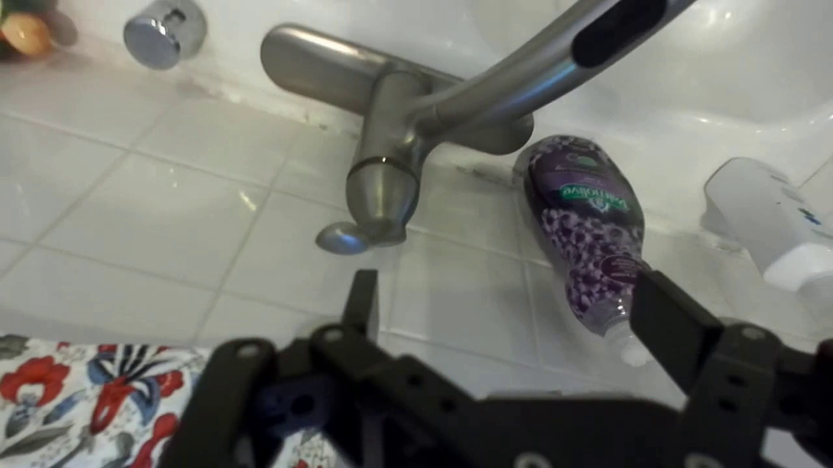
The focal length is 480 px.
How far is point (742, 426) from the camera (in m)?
0.079
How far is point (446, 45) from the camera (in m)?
0.419
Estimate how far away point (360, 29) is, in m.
0.412
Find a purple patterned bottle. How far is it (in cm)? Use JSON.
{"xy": [588, 215], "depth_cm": 37.2}
